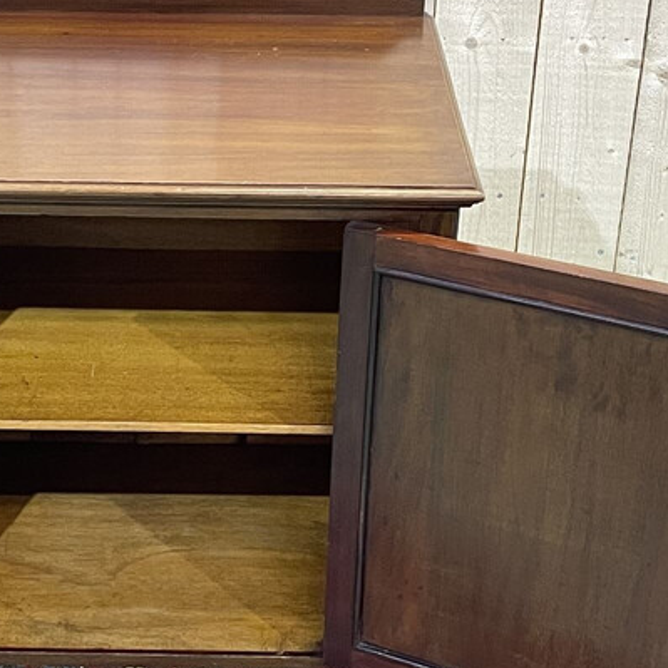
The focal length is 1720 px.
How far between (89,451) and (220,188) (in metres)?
0.78

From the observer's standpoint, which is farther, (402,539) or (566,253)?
(566,253)

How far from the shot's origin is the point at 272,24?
2.19 meters

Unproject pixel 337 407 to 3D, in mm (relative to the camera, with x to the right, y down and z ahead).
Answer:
(3, 74, 1736)

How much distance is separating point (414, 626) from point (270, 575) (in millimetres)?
312

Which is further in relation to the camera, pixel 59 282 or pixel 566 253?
pixel 566 253

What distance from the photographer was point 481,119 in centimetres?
291

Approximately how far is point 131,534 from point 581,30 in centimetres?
119

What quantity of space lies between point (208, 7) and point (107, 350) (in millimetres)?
494

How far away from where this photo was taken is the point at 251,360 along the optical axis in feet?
6.55

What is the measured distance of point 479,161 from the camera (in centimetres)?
297

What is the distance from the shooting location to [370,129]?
1852mm

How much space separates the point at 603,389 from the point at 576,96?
4.46ft

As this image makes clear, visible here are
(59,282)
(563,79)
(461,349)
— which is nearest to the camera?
(461,349)

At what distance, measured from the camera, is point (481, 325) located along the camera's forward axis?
164 cm

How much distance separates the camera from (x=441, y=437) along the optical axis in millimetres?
1711

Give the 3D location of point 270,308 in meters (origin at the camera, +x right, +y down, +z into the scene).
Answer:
(-0.08, -0.03, 2.17)

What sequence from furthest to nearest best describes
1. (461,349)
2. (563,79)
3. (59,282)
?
(563,79)
(59,282)
(461,349)

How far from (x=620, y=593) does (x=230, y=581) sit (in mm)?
557

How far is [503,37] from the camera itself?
9.35 feet

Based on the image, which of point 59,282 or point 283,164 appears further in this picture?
point 59,282

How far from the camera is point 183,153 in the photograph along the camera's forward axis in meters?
1.77

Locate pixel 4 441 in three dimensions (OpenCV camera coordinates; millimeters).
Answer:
(-454, 147, 2347)
